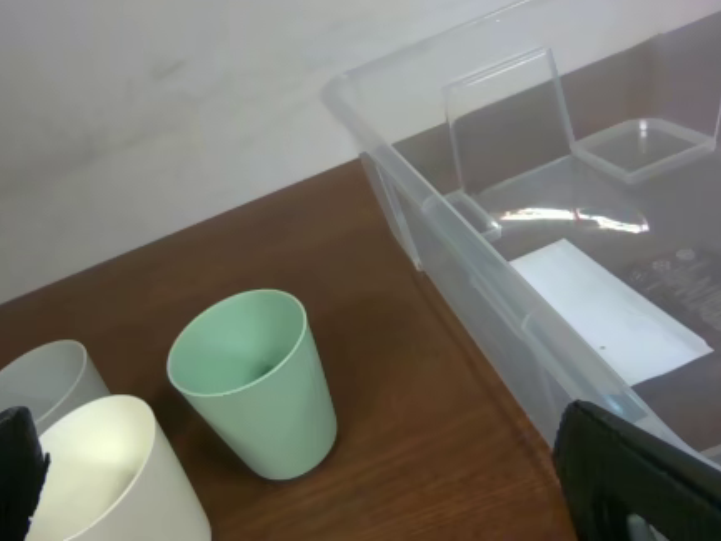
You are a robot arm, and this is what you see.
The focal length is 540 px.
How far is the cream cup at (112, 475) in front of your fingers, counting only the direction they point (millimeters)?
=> About 132 millimeters
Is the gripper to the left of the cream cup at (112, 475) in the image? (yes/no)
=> No
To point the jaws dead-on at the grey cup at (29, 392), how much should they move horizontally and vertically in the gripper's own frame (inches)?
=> Left 6.9 inches and down 6.4 inches
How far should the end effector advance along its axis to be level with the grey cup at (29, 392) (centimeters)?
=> About 19.3 centimeters
